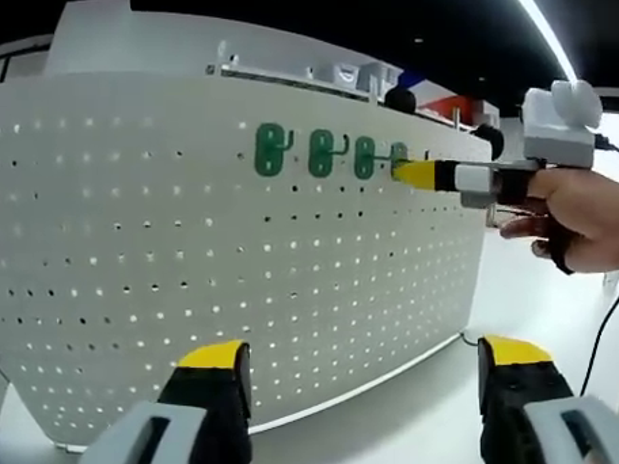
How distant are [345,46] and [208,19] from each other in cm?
162.4

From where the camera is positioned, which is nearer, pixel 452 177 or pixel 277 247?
pixel 452 177

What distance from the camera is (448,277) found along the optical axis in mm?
411

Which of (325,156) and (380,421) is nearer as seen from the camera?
(325,156)

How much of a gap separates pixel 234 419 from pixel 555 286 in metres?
0.941

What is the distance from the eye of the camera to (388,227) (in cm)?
32.0

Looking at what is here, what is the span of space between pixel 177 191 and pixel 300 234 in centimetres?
11.8

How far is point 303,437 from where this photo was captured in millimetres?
282

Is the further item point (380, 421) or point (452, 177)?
point (380, 421)

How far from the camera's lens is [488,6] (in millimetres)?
1741

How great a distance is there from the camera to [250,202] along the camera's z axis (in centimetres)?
23.7

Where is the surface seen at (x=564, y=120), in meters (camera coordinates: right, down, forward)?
(0.189, -0.083, 0.141)

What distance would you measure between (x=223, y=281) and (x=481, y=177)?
0.232m

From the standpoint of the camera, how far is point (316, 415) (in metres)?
0.320

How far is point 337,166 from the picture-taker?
271 mm

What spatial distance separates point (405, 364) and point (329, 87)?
247.6 centimetres

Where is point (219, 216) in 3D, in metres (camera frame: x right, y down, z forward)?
(-0.074, -0.012, 0.227)

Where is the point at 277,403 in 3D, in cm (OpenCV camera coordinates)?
(-4.6, 20.1, 29.5)

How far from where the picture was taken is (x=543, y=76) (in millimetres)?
2696

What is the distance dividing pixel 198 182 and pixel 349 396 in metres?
0.330

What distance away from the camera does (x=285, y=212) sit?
25.5 cm

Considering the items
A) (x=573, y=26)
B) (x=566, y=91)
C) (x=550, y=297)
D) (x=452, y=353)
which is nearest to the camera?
(x=566, y=91)

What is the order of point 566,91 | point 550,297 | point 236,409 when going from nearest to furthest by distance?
1. point 236,409
2. point 566,91
3. point 550,297
